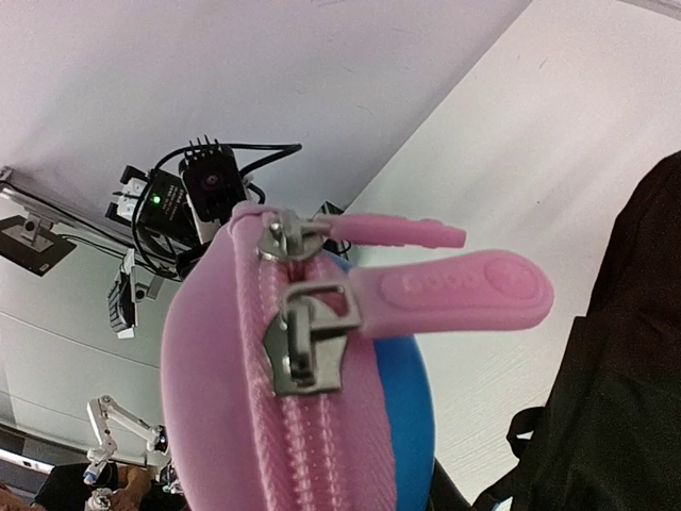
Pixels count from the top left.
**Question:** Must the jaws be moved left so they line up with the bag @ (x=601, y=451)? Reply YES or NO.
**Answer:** NO

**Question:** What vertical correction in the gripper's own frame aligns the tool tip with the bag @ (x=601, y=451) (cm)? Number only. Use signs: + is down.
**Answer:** 12.0

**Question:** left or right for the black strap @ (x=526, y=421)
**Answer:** right

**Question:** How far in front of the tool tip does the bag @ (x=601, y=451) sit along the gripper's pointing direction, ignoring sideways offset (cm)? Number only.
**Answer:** 4.3

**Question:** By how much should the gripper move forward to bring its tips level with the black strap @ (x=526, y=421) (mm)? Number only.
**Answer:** 137

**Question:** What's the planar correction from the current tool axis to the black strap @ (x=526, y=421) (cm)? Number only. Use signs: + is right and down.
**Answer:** (18.9, 19.3)

